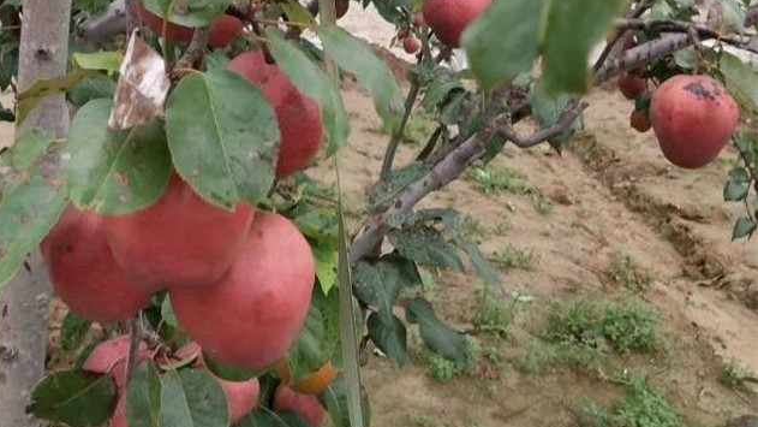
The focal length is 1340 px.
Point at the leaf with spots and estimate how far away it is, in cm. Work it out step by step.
Position in the image: (222, 137)
Edge pixels: (198, 73), (248, 202)
Apparent size = √((248 − 198)² + (202 − 73)²) = 138 px
Actual size ≈ 7.2 cm
Depth = focal length × actual size ÷ apparent size = 1340 × 7.2 ÷ 138 = 69.9 cm
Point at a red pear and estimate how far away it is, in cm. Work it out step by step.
Position in the image: (252, 298)
Edge pixels: (209, 356), (300, 232)
Apparent size = √((300 − 209)² + (356 − 232)²) = 154 px
Actual size ≈ 9.0 cm
Depth = focal length × actual size ÷ apparent size = 1340 × 9.0 ÷ 154 = 78.3 cm
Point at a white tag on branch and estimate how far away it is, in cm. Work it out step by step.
Position in the image: (139, 87)
Edge pixels: (129, 129), (147, 43)
Apparent size = √((147 − 129)² + (129 − 43)²) = 88 px
Actual size ≈ 4.4 cm
Depth = focal length × actual size ÷ apparent size = 1340 × 4.4 ÷ 88 = 67.0 cm
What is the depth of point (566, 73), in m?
0.499
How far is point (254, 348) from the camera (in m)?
0.788
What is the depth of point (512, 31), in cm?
51.3
